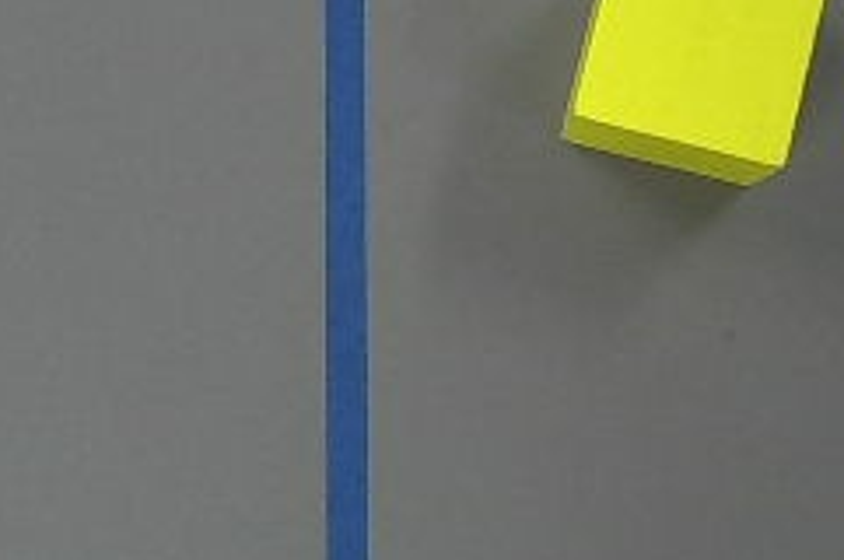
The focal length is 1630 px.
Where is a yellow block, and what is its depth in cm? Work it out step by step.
Position in the image: (702, 19)
Opposite edges: (594, 19), (808, 73)
Size in pixels = sqrt((808 - 594)^2 + (73 - 19)^2) = 221 px
Physical size: about 4.9 cm
Distance = focal length * physical size / size in pixels = 1630 * 4.9 / 221 = 36.1 cm
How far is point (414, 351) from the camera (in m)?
0.40
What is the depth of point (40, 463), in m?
0.39
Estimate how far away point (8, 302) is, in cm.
39.6
